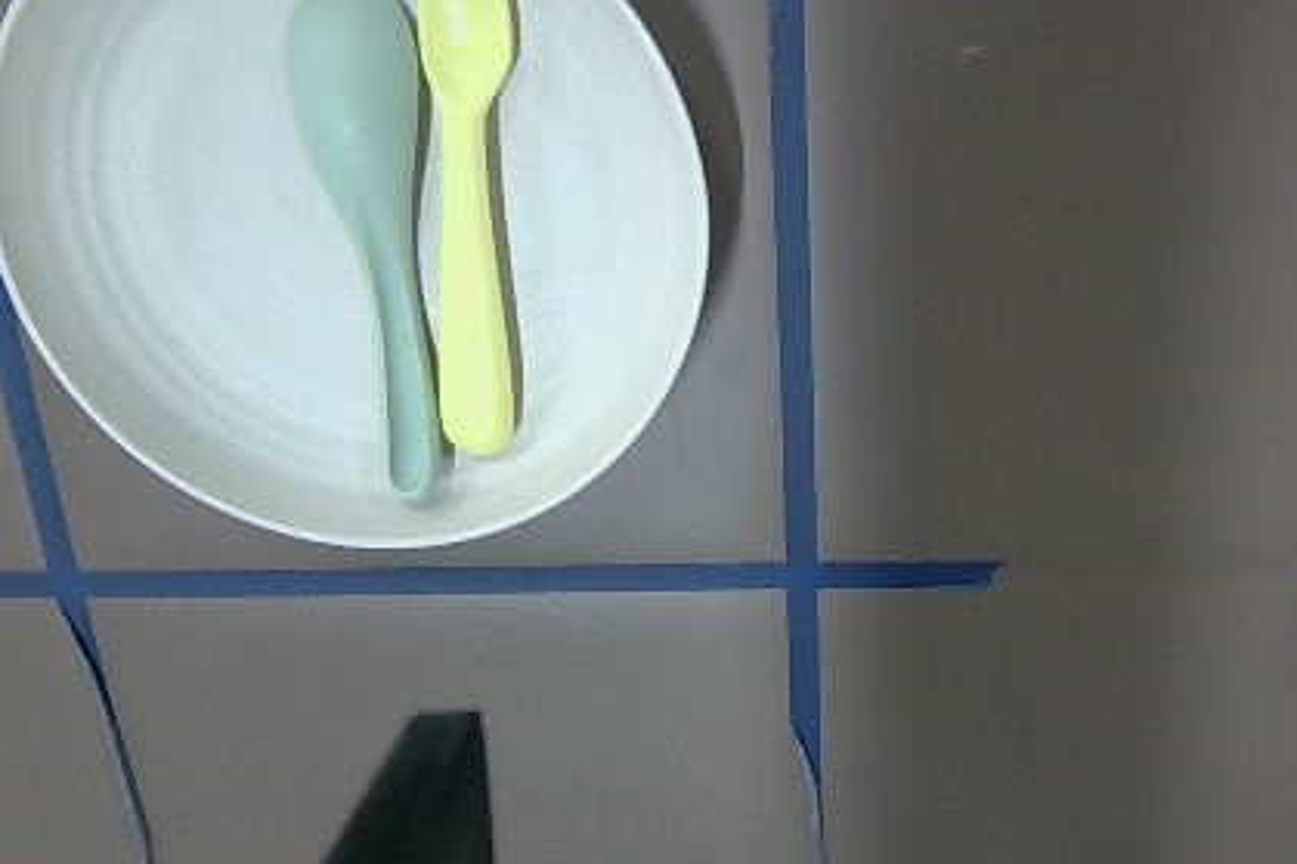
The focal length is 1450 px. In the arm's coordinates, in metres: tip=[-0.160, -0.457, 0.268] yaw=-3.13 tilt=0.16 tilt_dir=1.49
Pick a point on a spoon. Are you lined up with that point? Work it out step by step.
Spoon: at (351, 51)
Where the gripper would land: (886, 185)
Error right in the image ≈ -0.143 m
Error up in the image ≈ 0.043 m
Image right, in the arm's axes = (cos(yaw), sin(yaw)) = (cos(-3.13), sin(-3.13)) = (-1.000, -0.012)
Image up, in the arm's axes = (-sin(yaw), cos(yaw)) = (0.012, -1.000)
Move = error right × image right + error up × image up = -0.143 × (-1.000, -0.012) + 0.043 × (0.012, -1.000) = (0.144, -0.041) m
New position = tip + move = (-0.160, -0.457) + (0.144, -0.041) = (-0.016, -0.498) m
Distance to move = √(0.144² + (-0.041)²) = 0.150 m
Lined up (within 0.02 m)? 0.150 ≥ 0.02, so no
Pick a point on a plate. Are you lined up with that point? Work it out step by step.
Plate: at (181, 270)
Where the gripper would land: (886, 185)
Error right in the image ≈ -0.204 m
Error up in the image ≈ -0.020 m
Image right, in the arm's axes = (cos(yaw), sin(yaw)) = (cos(-3.13), sin(-3.13)) = (-1.000, -0.012)
Image up, in the arm's axes = (-sin(yaw), cos(yaw)) = (0.012, -1.000)
Move = error right × image right + error up × image up = -0.204 × (-1.000, -0.012) + (-0.020) × (0.012, -1.000) = (0.204, 0.022) m
New position = tip + move = (-0.160, -0.457) + (0.204, 0.022) = (0.044, -0.435) m
Distance to move = √(0.204² + 0.022²) = 0.205 m
Lined up (within 0.02 m)? 0.205 ≥ 0.02, so no
